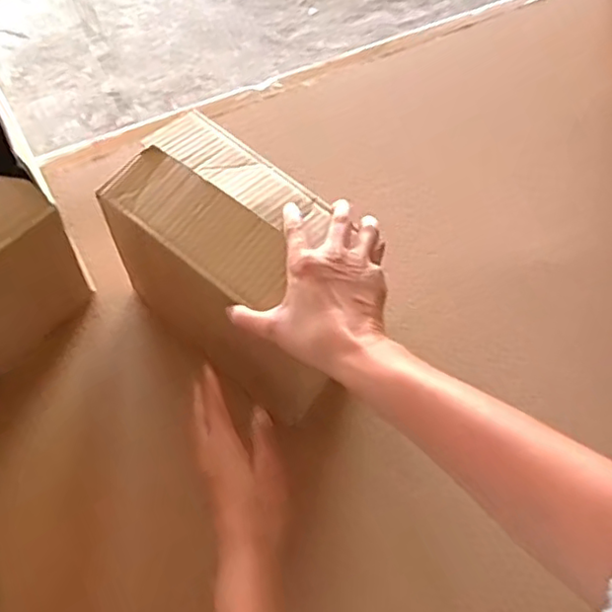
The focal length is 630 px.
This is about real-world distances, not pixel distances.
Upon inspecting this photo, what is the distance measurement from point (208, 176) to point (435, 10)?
1.864 m

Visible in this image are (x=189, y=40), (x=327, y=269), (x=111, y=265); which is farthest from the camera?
(x=189, y=40)

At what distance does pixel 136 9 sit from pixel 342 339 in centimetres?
208.0

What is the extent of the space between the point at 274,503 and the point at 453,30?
2.304ft

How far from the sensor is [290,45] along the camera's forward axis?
80.13 inches

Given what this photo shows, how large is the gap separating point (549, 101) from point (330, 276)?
0.508m

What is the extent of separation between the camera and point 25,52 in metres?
1.969

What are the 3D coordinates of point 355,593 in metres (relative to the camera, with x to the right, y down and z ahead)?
(0.037, 0.231, 0.534)

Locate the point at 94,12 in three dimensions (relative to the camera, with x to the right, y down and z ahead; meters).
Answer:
(-0.750, -1.038, 2.097)

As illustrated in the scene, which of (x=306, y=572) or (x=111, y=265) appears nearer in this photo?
(x=306, y=572)

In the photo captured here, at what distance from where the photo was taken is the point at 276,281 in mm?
484

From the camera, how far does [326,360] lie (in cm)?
43.2

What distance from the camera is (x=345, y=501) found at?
0.565 meters

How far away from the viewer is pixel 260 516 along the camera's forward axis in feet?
1.452

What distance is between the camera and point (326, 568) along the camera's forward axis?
0.540 m

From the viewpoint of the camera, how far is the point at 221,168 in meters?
0.539

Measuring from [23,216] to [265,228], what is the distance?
0.689 ft

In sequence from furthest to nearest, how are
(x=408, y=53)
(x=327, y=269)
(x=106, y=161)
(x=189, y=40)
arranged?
(x=189, y=40), (x=408, y=53), (x=106, y=161), (x=327, y=269)

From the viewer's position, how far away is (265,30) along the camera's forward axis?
6.731 ft

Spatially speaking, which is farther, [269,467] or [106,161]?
[106,161]

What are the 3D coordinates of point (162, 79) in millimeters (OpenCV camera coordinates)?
(-455, -713, 1903)

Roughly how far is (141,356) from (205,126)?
0.239 m

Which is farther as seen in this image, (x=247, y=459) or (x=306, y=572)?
(x=306, y=572)
